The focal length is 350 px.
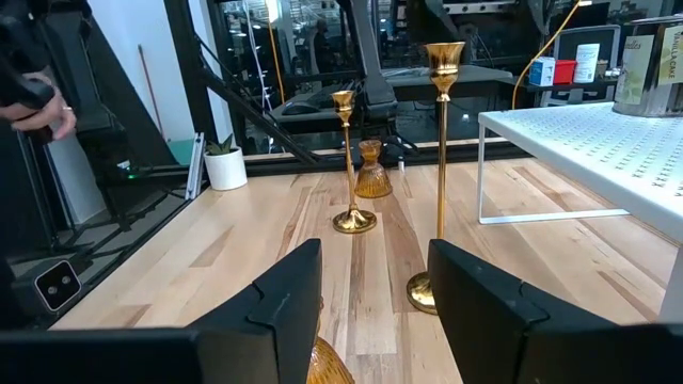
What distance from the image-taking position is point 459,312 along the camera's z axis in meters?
0.084

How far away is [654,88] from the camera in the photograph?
1.114ft

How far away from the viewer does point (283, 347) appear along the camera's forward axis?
0.210 feet

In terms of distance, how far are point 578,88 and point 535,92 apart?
258 mm

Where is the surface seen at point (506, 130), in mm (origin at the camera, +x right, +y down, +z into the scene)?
(165, -66, 366)

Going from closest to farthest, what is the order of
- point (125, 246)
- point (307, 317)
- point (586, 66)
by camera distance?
point (307, 317) < point (125, 246) < point (586, 66)

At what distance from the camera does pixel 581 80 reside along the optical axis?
227.2 centimetres

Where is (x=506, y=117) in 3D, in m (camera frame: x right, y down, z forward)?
(0.181, -0.087, 0.403)

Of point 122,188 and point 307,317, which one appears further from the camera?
point 122,188

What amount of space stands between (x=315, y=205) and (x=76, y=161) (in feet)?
9.712

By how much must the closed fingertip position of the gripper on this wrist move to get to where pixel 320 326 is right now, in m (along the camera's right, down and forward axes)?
(-0.039, 0.112, 0.228)

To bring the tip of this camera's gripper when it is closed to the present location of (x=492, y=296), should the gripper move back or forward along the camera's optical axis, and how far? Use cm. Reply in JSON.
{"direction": "back", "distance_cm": 4.0}

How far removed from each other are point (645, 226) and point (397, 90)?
76.0 centimetres

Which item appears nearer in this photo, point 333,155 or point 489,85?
point 333,155

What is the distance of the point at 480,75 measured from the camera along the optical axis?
3.863 ft

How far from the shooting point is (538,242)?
17.32 inches

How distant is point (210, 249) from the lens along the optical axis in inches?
19.59

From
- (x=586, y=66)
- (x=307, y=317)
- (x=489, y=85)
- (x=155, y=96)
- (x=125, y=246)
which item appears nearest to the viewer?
(x=307, y=317)

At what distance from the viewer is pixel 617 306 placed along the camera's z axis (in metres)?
0.327

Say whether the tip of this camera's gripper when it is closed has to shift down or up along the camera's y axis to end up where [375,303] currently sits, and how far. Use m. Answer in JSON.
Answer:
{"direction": "down", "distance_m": 0.096}

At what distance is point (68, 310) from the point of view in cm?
38.9

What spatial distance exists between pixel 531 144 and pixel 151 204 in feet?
2.271

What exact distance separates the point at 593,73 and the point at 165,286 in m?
2.695

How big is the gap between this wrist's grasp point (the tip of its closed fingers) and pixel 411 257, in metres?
0.338

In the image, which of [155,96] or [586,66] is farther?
[155,96]

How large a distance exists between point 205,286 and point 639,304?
455 mm

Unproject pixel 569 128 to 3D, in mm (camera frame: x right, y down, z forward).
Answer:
(216, -63, 341)
